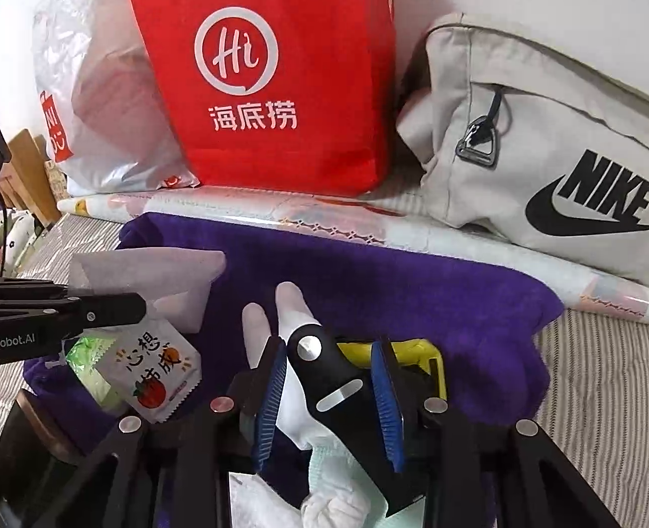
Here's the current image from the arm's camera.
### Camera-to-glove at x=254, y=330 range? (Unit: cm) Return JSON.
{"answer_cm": 18.4}

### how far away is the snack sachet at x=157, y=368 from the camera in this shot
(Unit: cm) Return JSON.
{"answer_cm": 17.7}

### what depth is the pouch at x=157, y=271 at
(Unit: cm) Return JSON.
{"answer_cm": 17.1}

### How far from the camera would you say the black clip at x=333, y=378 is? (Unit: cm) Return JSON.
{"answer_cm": 13.3}

